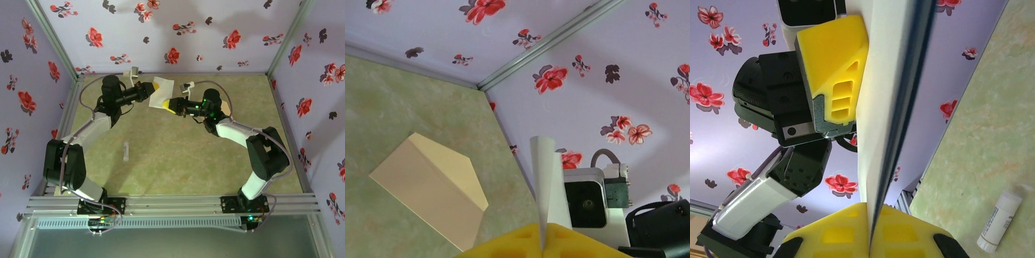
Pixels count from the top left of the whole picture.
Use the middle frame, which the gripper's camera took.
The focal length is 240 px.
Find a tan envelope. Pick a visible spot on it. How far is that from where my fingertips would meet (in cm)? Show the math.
Where the fingertips would meet: at (542, 220), depth ≈ 9.5 cm
Tan envelope: at (430, 187), depth ≈ 43.2 cm
Forward = object depth - fingertip depth = 43.2 - 9.5 = 33.7 cm
Right of the fingertips ≈ -20.0 cm
Down from the fingertips ≈ 4.7 cm
Total distance = sqrt(forward^2 + right^2 + down^2) = sqrt(33.7^2 + (-20.0)^2 + 4.7^2) = 39.5 cm
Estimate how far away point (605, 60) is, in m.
0.725
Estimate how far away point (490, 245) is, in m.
0.073
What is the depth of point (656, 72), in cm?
68.6
